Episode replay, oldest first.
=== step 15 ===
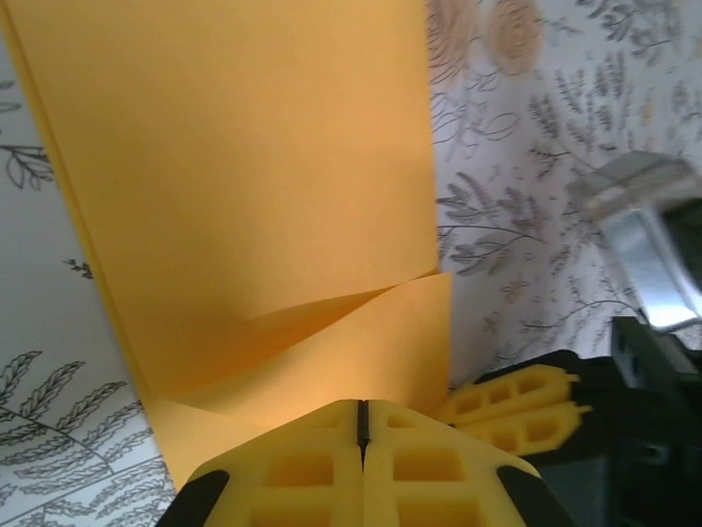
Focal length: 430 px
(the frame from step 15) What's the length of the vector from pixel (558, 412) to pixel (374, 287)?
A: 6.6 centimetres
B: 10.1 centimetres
A
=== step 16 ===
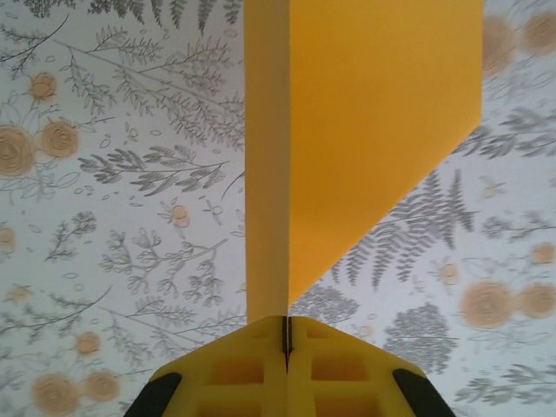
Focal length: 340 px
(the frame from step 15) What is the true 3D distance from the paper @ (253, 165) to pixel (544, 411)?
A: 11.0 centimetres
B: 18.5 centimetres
A
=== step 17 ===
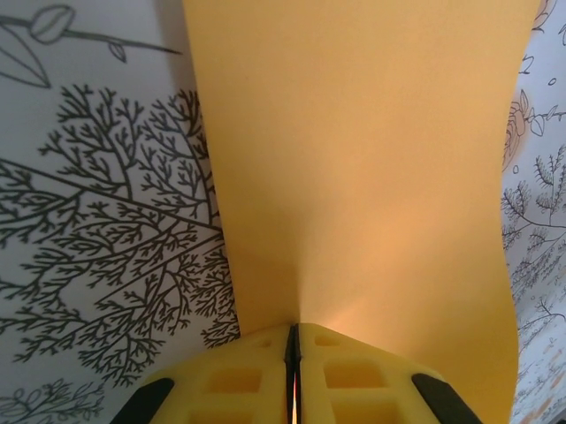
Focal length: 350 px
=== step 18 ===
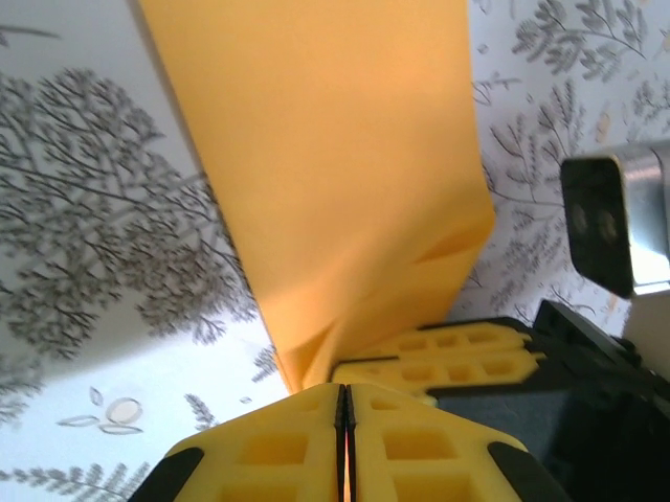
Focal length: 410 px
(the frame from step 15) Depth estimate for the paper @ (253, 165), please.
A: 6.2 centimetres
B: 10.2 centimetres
B
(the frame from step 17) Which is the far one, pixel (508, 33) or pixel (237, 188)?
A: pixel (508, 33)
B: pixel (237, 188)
A
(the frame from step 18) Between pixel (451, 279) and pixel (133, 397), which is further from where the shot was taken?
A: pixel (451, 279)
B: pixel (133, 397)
A
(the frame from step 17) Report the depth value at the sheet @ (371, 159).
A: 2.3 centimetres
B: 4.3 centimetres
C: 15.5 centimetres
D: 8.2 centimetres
D
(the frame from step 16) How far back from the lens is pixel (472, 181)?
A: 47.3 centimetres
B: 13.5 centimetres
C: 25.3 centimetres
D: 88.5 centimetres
C
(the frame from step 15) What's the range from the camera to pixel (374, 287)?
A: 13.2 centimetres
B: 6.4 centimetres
A
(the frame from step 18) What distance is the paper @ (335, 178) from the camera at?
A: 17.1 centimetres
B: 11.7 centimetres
B
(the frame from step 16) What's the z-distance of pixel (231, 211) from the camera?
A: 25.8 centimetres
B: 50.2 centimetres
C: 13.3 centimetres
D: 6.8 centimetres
A
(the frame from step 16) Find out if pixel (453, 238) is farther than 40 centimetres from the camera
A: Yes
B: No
B
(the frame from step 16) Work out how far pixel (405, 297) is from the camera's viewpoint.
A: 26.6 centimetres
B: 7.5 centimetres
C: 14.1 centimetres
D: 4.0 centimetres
A
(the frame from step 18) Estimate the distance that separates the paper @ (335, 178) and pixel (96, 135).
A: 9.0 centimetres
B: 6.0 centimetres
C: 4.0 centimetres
B
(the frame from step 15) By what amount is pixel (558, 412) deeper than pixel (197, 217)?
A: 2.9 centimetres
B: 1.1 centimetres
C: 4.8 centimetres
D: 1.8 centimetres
A
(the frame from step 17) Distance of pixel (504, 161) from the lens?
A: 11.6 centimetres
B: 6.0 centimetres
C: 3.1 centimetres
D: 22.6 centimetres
A
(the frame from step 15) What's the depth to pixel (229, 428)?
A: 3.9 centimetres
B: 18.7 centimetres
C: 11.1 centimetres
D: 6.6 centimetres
C
